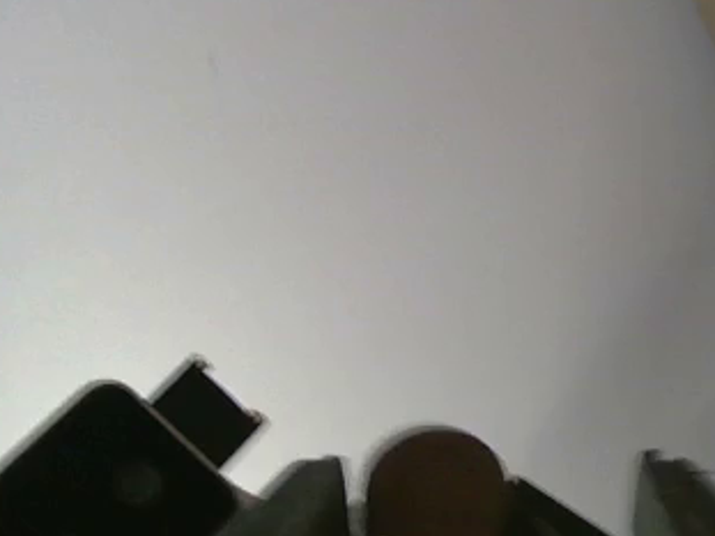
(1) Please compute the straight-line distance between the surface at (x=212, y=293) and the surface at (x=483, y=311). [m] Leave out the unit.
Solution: 0.192
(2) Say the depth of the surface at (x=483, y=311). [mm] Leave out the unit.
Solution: 640
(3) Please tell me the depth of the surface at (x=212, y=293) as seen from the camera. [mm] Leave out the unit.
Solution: 655
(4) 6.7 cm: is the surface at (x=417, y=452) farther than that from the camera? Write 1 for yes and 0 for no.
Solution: 1
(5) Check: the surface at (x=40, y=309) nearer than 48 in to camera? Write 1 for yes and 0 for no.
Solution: 1
